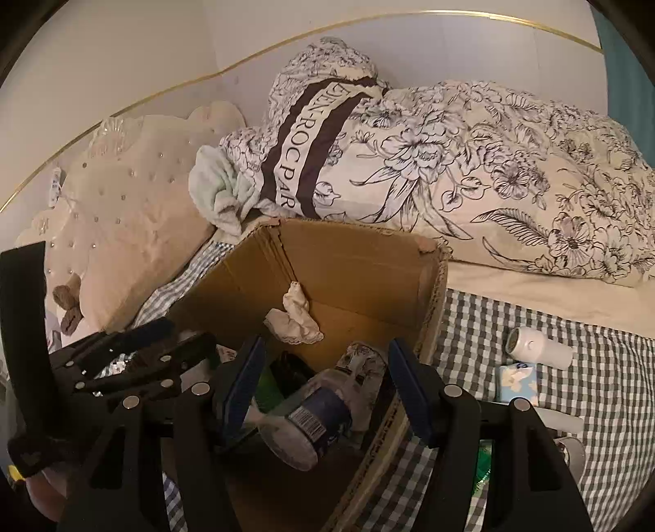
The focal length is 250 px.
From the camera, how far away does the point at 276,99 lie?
1.963 ft

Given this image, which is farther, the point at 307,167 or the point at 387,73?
the point at 387,73

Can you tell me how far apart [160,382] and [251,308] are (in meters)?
0.22

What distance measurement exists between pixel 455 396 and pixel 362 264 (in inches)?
8.43

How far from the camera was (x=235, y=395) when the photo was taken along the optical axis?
0.245 feet

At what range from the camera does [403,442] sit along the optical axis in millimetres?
218

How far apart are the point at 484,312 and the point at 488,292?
0.04 metres

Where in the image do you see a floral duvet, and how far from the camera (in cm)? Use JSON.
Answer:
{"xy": [491, 176], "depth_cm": 30.2}

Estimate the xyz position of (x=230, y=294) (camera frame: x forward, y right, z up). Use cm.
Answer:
(28.5, -11.5, -2.2)

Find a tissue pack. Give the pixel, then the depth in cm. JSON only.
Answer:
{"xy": [515, 383], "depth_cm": 20.8}

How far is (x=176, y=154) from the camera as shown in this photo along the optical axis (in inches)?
41.60

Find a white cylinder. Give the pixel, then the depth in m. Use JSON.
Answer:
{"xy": [539, 347], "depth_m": 0.208}

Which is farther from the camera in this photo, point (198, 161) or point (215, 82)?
point (215, 82)

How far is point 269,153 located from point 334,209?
0.596 ft

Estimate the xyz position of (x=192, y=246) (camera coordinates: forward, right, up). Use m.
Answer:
(0.570, -0.339, 0.071)

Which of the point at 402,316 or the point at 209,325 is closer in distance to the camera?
the point at 209,325

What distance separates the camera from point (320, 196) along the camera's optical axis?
0.41 m

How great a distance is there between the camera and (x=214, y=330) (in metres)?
0.27

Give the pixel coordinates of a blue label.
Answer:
(311, 413)

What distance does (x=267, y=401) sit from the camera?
0.22 metres

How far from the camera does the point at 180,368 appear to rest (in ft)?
0.41
